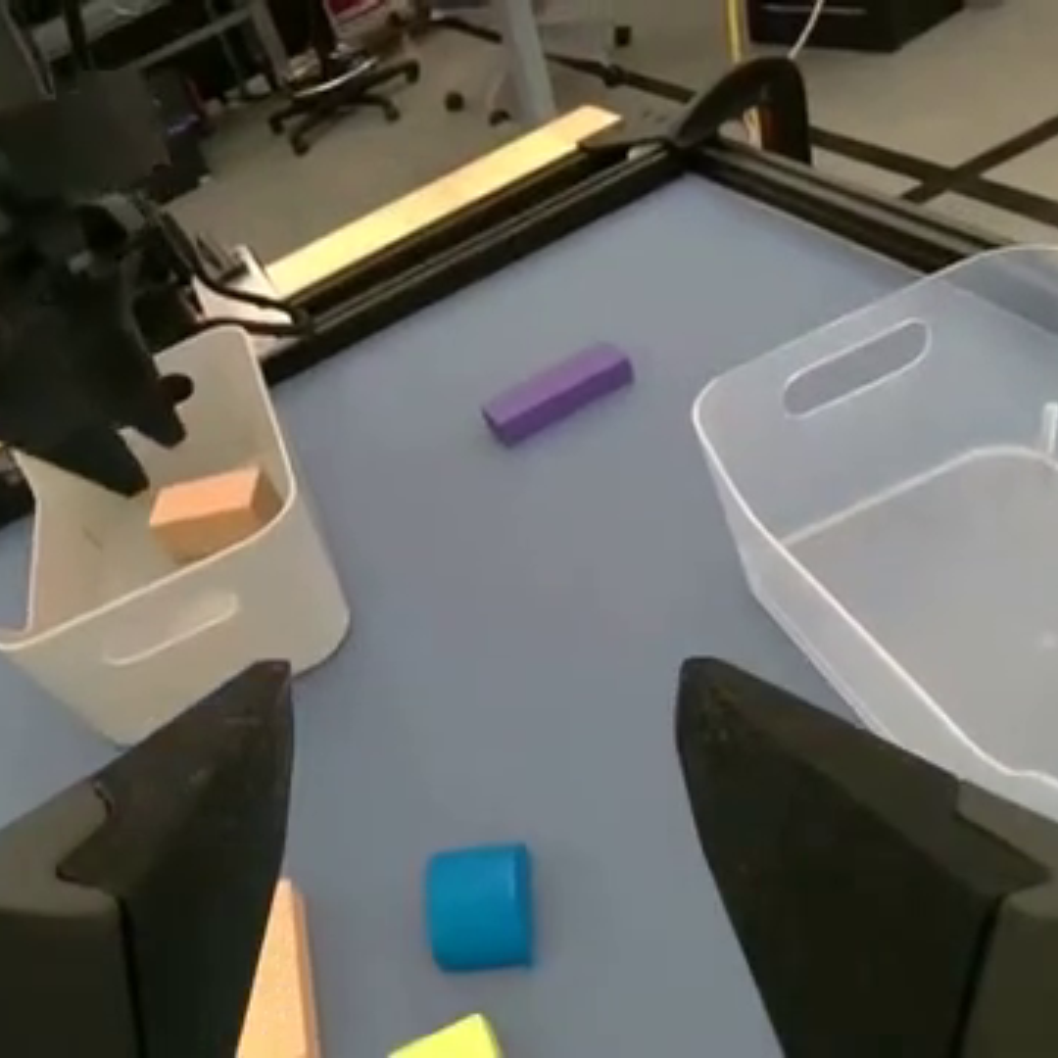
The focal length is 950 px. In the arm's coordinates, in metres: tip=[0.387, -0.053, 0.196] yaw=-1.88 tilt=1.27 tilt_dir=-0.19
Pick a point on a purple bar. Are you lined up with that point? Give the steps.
Purple bar: at (556, 395)
Spot straight below the gripper: below the picture
Error right in the picture ≈ 0.008 m
Error up in the picture ≈ 0.334 m
Picture right, in the arm's axes = (cos(yaw), sin(yaw)) = (cos(-1.88), sin(-1.88)) = (-0.304, -0.953)
Picture up, in the arm's axes = (-sin(yaw), cos(yaw)) = (0.953, -0.304)
Move = error right × picture right + error up × picture up = 0.008 × (-0.304, -0.953) + 0.334 × (0.953, -0.304) = (0.316, -0.109) m
New position = tip + move = (0.387, -0.053) + (0.316, -0.109) = (0.703, -0.162) m
Length of the move = √(0.316² + (-0.109)²) = 0.334 m
Lined up (within 0.02 m)? 0.334 ≥ 0.02, so no
